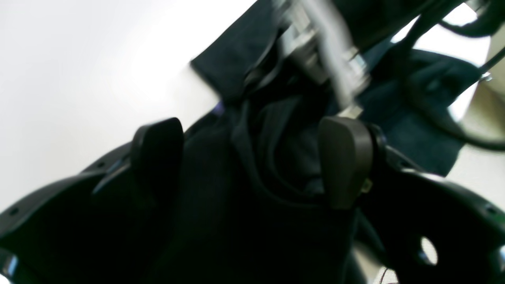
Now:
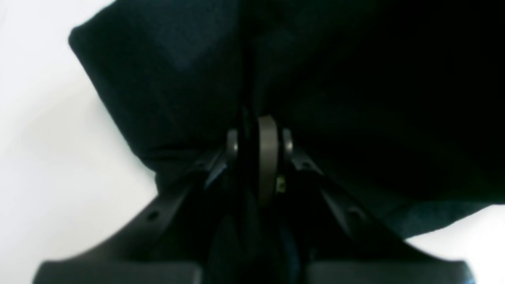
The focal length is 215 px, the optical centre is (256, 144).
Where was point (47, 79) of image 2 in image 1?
out of view
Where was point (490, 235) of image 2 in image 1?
out of view
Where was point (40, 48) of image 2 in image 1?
out of view
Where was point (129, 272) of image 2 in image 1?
on the gripper
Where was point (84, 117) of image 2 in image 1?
out of view
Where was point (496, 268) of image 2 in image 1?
out of view
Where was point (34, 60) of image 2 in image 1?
out of view
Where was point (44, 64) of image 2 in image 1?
out of view
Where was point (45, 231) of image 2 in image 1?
out of view
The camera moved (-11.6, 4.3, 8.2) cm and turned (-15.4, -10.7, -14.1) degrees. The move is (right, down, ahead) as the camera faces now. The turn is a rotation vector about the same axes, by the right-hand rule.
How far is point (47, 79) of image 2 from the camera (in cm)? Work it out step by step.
In image 1: out of view, so can't triangulate
Depth ≈ 13.9 cm
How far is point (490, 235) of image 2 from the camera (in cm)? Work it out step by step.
In image 1: out of view, so can't triangulate
Depth ≈ 13.3 cm
